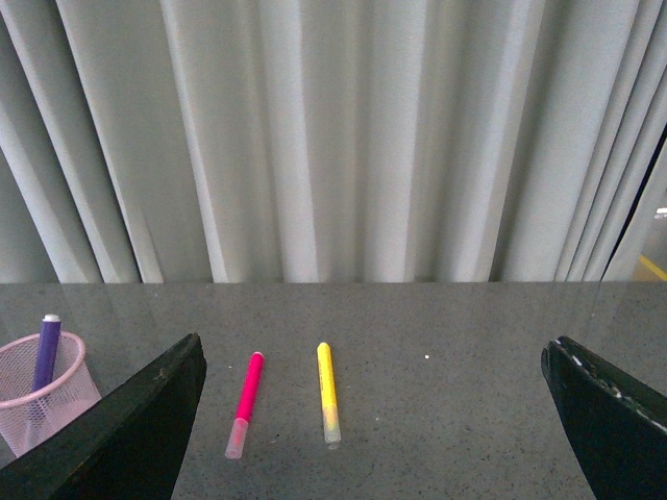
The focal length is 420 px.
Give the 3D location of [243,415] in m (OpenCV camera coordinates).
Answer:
(-0.093, 0.165, 0.425)

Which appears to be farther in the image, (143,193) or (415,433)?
(143,193)

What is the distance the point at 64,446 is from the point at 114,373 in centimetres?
49.6

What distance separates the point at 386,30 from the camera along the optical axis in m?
0.499

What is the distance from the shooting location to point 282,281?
0.719m

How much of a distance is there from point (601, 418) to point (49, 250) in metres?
0.743

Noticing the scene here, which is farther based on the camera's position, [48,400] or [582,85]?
[582,85]

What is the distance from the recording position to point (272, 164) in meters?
0.606

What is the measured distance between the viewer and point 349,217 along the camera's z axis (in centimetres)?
66.2

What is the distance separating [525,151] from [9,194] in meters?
0.761

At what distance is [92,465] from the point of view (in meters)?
0.062

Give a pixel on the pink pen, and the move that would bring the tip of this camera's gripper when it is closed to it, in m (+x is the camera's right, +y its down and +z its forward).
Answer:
[247, 400], offset (-0.100, 0.133, 0.341)

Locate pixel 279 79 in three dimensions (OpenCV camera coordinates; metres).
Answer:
(-0.068, -0.221, 0.522)

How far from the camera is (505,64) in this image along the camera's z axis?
1.593 feet

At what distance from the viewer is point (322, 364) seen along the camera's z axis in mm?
485

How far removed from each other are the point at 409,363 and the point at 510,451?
0.474 ft

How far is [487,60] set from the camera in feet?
1.667

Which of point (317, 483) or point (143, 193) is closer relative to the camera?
point (317, 483)
